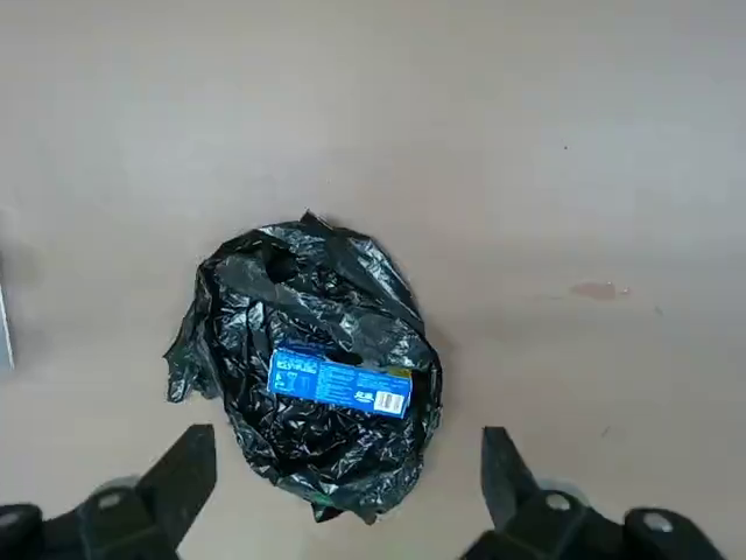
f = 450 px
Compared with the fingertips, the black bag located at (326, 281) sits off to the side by two inches left.
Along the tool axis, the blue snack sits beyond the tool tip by sixteen inches.
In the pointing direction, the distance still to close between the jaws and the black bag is fourteen inches.
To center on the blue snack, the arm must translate left.
